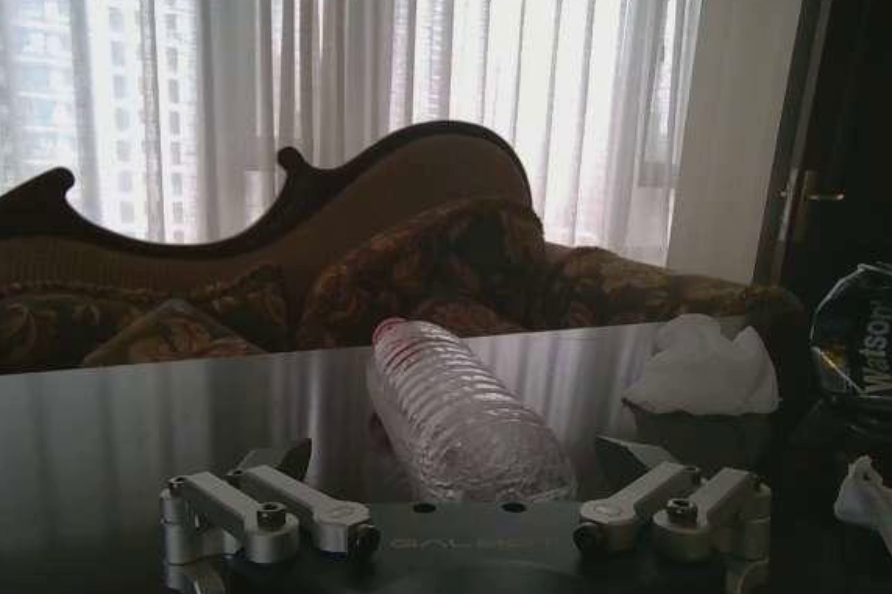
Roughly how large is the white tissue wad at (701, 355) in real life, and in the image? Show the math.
Real span ≈ 6.8 cm
Edges: (701, 315), (701, 413)
Span in pixels = 413 - 315 = 98 px
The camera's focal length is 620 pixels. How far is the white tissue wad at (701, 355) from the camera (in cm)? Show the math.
Depth = focal length · real span / span in pixels = 620 · 6.8 / 98 = 43.0 cm
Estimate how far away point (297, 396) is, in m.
0.400
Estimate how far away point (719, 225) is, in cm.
225.6
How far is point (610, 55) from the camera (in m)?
2.731
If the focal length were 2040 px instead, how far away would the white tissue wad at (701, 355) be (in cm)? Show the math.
Depth = focal length · real span / span in pixels = 2040 · 6.8 / 98 = 141.6 cm
